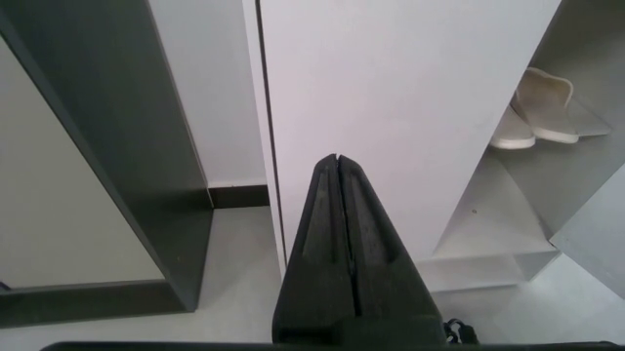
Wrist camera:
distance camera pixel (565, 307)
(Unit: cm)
about 62.9 cm
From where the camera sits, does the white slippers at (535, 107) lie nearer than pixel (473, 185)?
yes
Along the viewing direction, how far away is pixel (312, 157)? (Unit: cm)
about 34.3 cm
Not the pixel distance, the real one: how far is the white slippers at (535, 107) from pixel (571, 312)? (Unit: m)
about 0.428 m
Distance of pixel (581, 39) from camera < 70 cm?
yes
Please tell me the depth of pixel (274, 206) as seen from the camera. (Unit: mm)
about 394 mm
